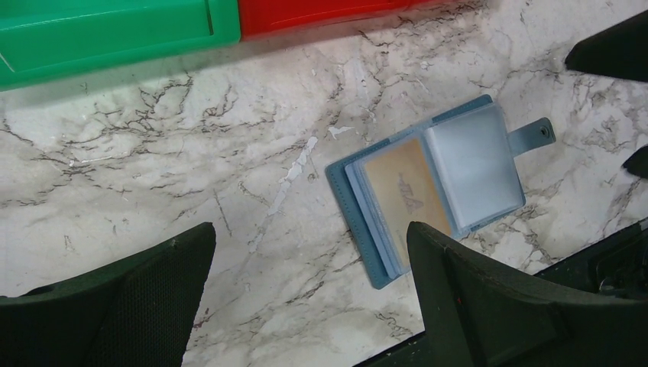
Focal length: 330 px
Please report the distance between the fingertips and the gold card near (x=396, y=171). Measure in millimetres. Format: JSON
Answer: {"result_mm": 120}
